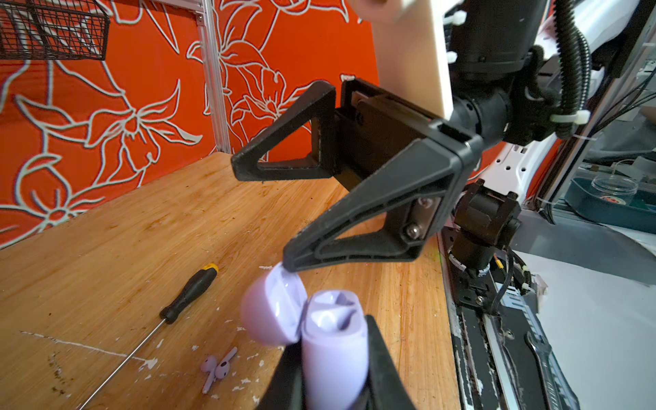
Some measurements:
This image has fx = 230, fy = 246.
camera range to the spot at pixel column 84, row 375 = 24.9 centimeters.
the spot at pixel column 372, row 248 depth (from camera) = 11.9 centimeters.
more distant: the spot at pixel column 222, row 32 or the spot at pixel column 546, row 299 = The spot at pixel column 222, row 32.
